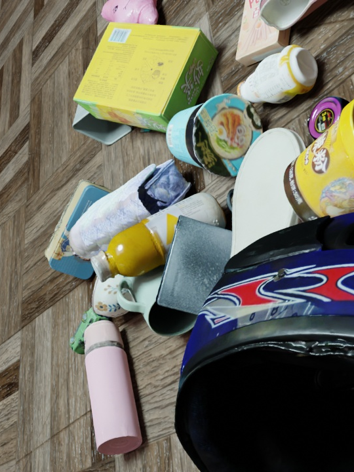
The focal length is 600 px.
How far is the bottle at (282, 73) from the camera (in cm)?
79.2
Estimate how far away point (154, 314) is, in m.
0.802
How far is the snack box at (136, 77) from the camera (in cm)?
100.1
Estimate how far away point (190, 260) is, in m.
0.776
